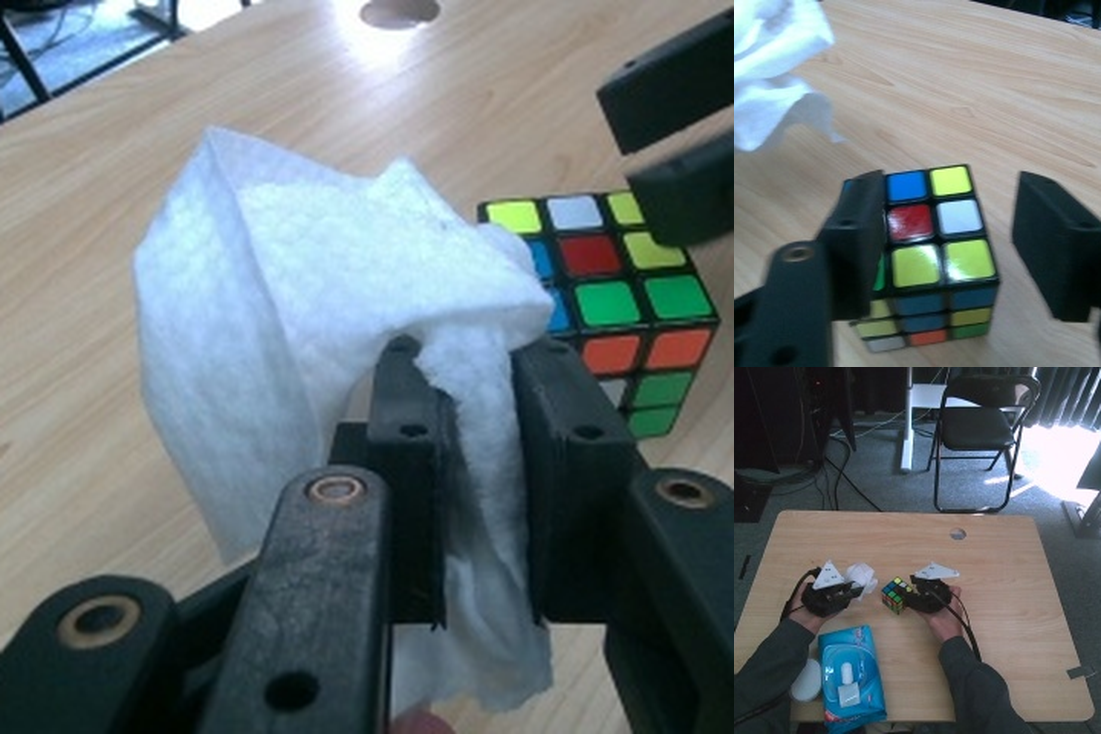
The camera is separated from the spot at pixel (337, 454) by 8.6 cm.
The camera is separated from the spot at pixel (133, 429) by 23.0 cm.
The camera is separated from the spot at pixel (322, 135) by 32.8 cm.
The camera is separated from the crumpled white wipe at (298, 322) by 9.1 cm.
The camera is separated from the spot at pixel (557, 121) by 31.9 cm.
